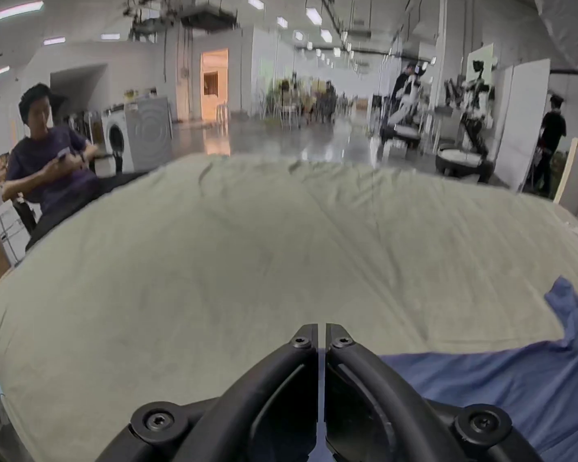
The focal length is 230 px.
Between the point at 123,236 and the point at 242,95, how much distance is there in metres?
7.02

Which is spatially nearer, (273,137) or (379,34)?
(273,137)

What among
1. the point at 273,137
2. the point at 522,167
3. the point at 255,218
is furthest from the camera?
the point at 273,137

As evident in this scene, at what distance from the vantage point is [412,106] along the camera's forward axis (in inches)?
121.47

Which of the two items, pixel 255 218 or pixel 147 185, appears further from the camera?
pixel 147 185

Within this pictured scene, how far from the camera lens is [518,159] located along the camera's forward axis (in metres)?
1.77

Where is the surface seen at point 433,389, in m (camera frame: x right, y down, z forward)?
(0.156, 0.183, 0.187)

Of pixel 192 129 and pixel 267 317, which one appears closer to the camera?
pixel 267 317

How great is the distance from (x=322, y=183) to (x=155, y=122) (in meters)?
2.24

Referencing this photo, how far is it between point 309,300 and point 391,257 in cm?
18.1

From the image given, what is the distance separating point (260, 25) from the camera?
5198mm

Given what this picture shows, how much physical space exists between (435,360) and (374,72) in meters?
7.48

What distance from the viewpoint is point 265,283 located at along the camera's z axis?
0.35 meters

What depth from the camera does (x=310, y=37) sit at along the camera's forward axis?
17.771 feet

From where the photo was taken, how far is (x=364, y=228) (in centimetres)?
48.0

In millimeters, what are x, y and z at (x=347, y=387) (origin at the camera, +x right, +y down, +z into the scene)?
(20, 58, 71)

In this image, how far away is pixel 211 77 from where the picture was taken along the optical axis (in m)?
5.99

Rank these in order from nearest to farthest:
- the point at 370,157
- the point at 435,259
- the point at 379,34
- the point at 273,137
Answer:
the point at 435,259 → the point at 370,157 → the point at 273,137 → the point at 379,34

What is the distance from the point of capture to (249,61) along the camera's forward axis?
5.56 metres

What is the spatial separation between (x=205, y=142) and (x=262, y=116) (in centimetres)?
300.2

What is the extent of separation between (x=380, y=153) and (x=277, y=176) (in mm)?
3006

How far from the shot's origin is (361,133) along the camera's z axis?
4.62m

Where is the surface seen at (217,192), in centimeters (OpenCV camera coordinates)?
(-20.9, -11.0, 65.1)
